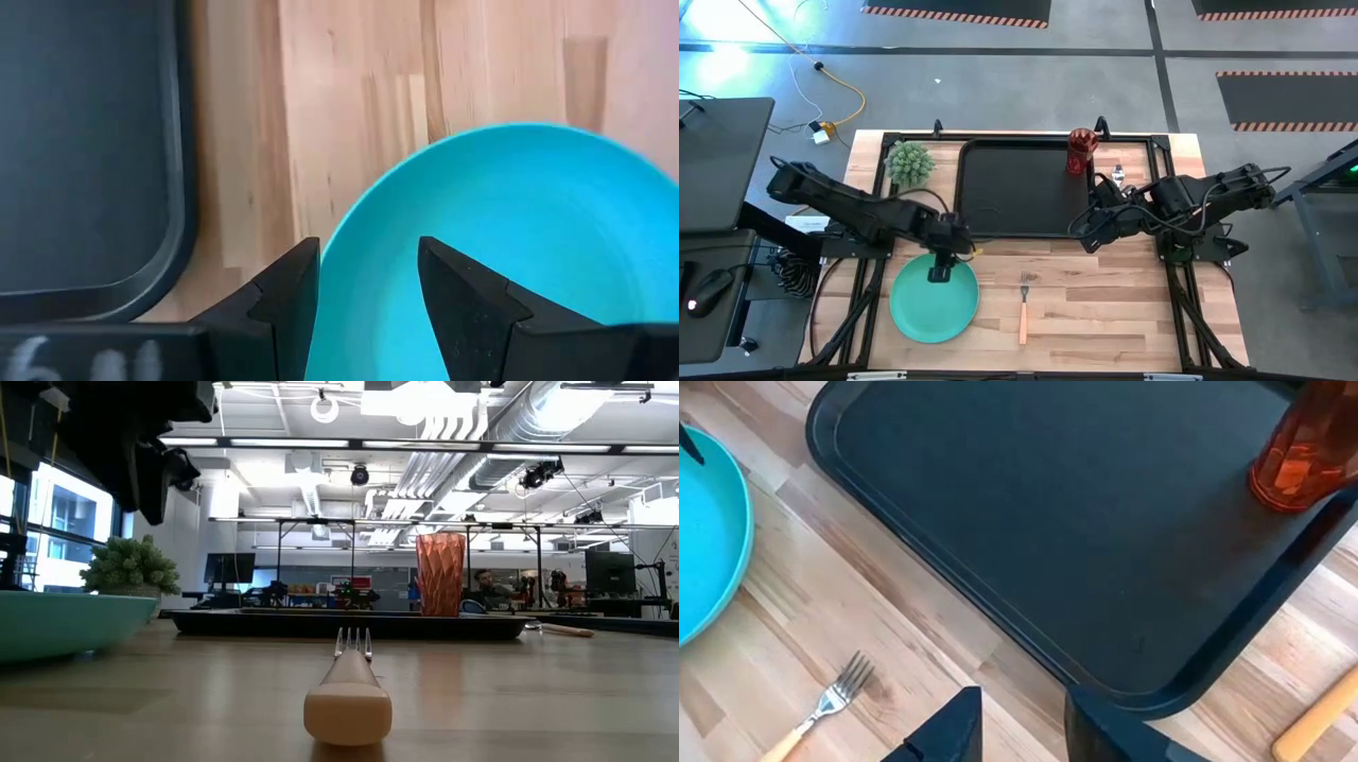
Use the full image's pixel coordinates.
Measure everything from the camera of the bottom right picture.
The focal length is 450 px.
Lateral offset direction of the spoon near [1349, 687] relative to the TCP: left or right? Right
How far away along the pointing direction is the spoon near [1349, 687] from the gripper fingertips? 208 mm
